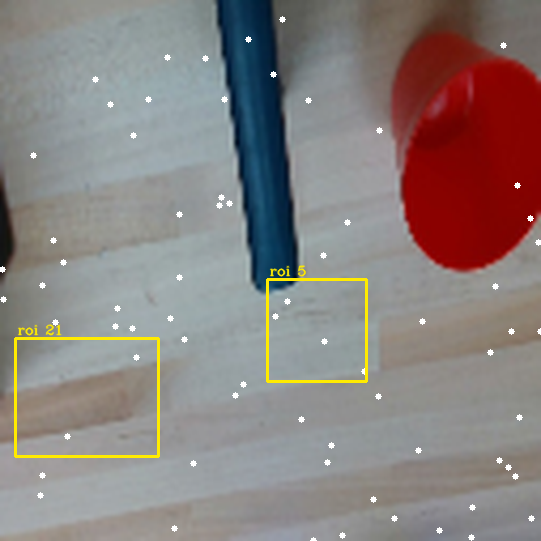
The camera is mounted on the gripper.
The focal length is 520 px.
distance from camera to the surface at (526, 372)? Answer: about 15.0 inches
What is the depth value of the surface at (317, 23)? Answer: about 11.4 inches
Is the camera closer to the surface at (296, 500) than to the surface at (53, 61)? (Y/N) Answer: N
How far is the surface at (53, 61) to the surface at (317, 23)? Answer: about 5.9 inches
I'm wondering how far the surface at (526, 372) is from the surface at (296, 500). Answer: about 7.4 inches
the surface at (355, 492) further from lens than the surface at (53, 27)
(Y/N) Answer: Y
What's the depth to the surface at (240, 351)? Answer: about 14.7 inches
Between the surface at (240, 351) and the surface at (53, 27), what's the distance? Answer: about 7.6 inches
